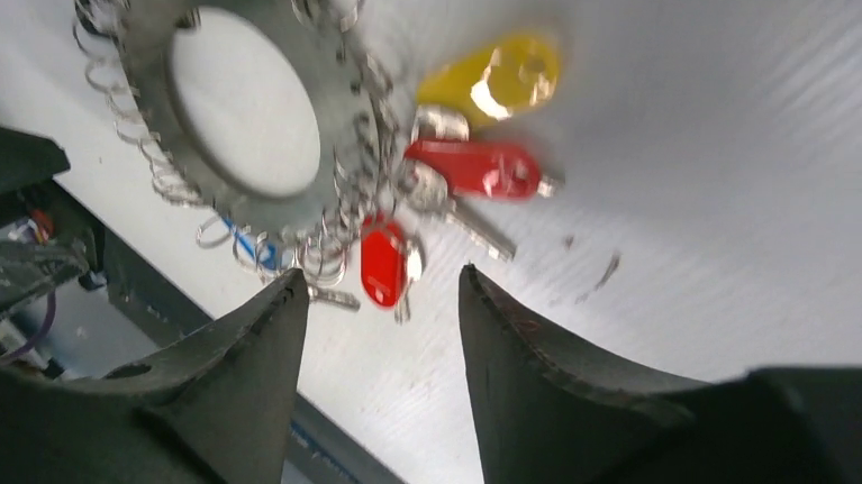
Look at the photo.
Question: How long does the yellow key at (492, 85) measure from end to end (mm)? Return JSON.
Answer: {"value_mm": 37}

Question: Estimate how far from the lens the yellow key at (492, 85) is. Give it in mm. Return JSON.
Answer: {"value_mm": 146}

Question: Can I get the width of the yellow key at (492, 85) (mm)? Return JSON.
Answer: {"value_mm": 22}

